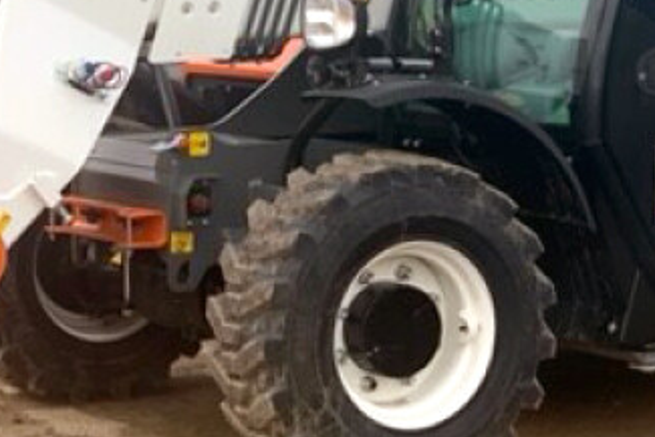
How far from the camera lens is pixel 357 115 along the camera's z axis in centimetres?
621

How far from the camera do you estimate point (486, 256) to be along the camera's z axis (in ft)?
19.4

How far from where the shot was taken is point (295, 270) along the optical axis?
5649 mm

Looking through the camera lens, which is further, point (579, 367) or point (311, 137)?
point (579, 367)

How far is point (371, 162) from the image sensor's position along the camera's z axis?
5857 mm

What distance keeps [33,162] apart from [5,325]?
4.72 feet

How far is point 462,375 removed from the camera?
5.98 meters

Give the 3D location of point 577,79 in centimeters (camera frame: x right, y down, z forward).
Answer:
(70, -39, 614)

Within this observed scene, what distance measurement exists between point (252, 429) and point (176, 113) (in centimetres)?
140

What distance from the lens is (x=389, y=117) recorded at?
6243 mm

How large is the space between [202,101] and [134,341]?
866 mm

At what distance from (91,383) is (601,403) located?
1637mm

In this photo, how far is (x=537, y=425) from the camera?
22.1 ft

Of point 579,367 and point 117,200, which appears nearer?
point 117,200

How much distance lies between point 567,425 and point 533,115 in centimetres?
107

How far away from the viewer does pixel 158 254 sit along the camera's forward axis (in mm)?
6169

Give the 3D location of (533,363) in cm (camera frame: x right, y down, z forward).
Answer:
(56, 40, 601)

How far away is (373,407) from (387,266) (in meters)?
0.38

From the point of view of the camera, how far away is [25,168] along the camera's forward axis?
5710 mm

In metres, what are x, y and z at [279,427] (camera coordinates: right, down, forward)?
(-0.12, 0.53, 5.67)
